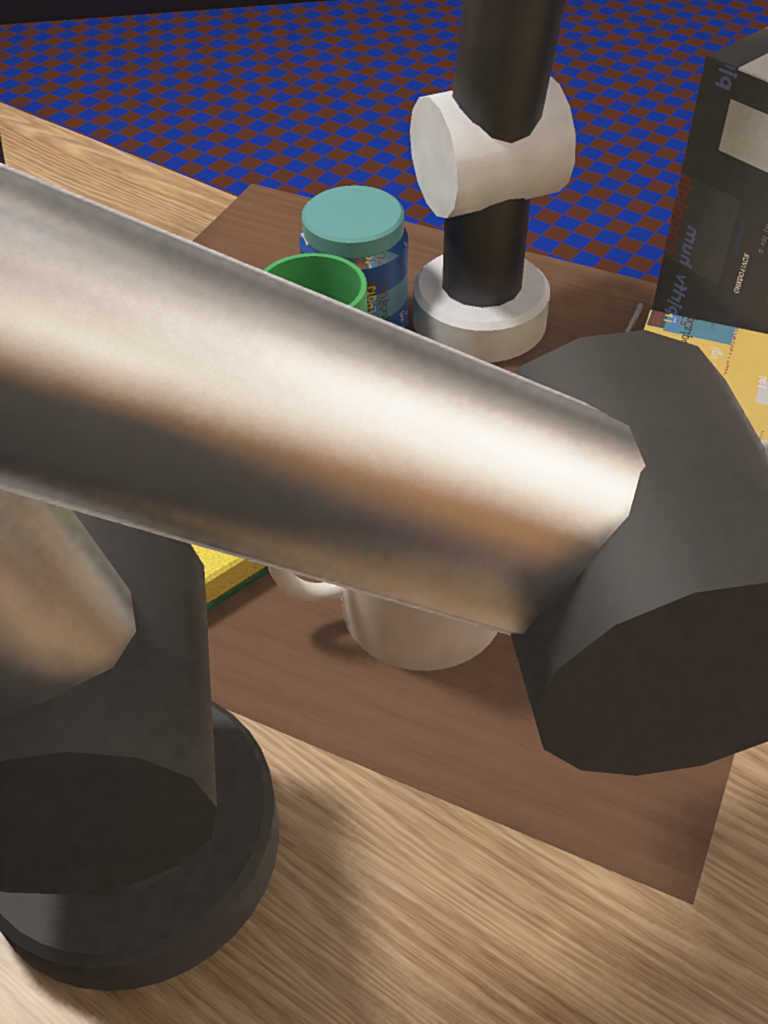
depth reading for the spot at pixel <535, 543>: 0.295 meters.
depth reading for the spot at pixel <79, 913>: 0.435 meters.
depth reading for the spot at pixel <187, 981>: 0.450 meters.
depth reading for the spot at pixel <611, 179>: 2.284 meters.
depth reading for the spot at pixel <205, 623>: 0.417 meters.
depth reading for the spot at pixel <548, 879>: 0.479 meters.
the spot at pixel <333, 847> depth: 0.490 meters.
